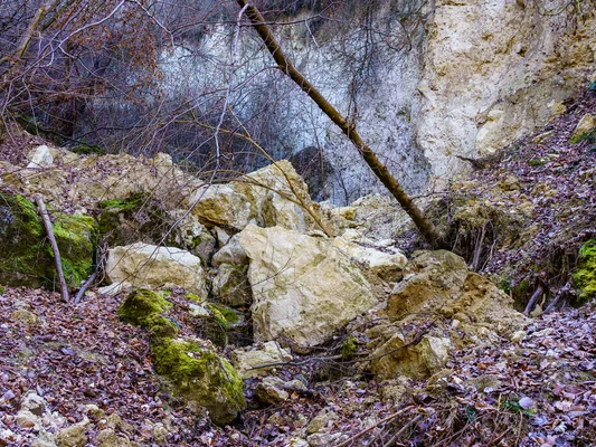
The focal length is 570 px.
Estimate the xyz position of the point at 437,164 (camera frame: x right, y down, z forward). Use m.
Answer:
(2.59, -1.09, 10.60)

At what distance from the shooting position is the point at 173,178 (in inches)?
171

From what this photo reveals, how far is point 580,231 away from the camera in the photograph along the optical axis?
4962 mm

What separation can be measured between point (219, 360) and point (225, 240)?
3.20 m

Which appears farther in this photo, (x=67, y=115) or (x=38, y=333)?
(x=67, y=115)

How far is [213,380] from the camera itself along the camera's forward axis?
3708 millimetres

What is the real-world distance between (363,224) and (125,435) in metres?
6.89

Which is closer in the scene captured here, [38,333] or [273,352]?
[38,333]

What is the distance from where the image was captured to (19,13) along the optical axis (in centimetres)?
907

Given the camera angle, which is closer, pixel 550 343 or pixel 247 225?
pixel 550 343

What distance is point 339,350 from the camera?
492cm

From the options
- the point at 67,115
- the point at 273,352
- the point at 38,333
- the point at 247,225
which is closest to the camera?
the point at 38,333

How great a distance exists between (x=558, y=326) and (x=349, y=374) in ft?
4.96

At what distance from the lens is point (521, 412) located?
2.65 meters

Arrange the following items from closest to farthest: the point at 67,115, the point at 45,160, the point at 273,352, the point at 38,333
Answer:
the point at 38,333 → the point at 273,352 → the point at 45,160 → the point at 67,115

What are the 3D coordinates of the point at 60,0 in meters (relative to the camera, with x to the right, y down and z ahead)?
(-3.12, -2.93, 7.43)

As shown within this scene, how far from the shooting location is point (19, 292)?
476 centimetres

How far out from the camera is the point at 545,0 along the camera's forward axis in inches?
388

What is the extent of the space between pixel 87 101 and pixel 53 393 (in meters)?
7.74

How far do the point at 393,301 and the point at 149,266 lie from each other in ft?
7.42

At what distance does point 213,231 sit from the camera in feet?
23.3

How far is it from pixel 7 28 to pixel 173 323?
18.5 feet

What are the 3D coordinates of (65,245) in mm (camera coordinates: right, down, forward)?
(-2295, 215, 5575)
